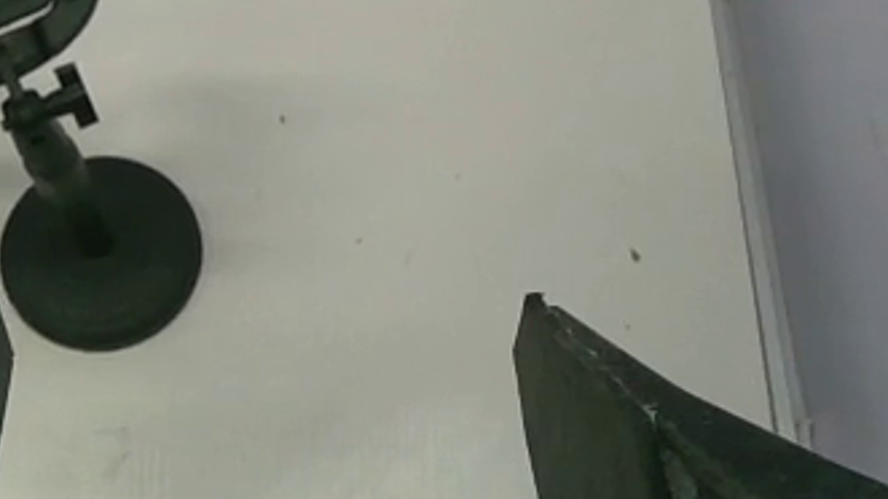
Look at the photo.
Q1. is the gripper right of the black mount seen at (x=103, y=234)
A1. Yep.

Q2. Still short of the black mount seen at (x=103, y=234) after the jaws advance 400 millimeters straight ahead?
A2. Nope.

